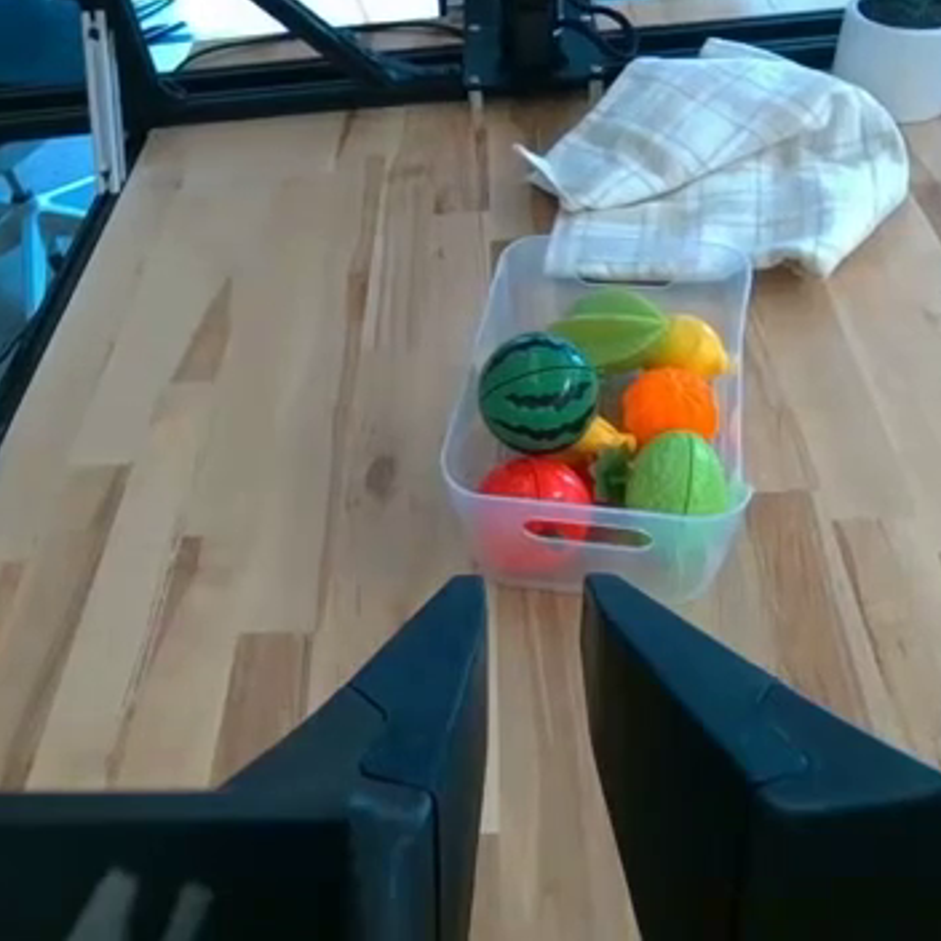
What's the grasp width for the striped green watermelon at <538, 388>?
58 mm.
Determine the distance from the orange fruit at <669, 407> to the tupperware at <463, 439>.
109 mm.
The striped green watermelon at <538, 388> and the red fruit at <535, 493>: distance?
49 mm.
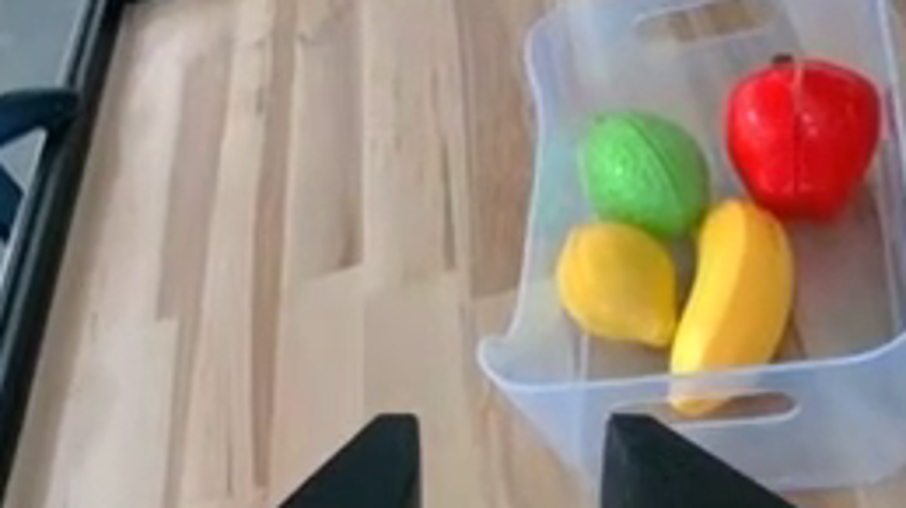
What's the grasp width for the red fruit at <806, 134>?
53 mm.
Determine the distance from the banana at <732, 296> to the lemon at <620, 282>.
40 mm.
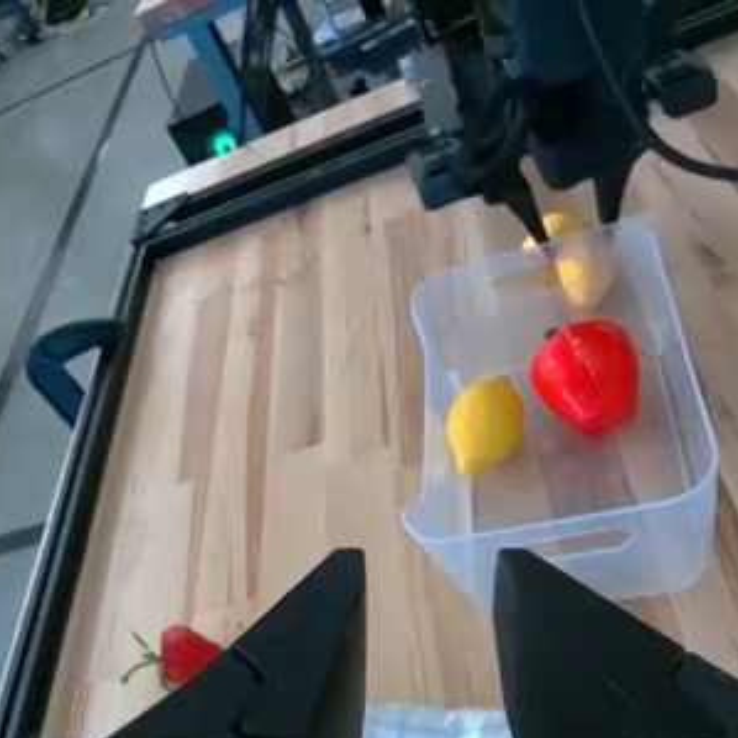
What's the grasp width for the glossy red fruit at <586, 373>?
58 mm.
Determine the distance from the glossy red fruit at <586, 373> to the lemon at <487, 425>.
64 mm.
